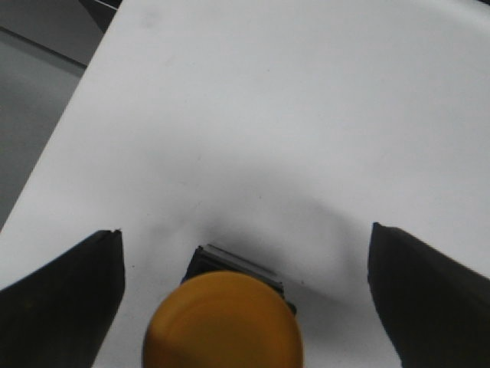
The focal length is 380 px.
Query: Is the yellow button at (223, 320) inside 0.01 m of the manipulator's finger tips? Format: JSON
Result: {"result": false}
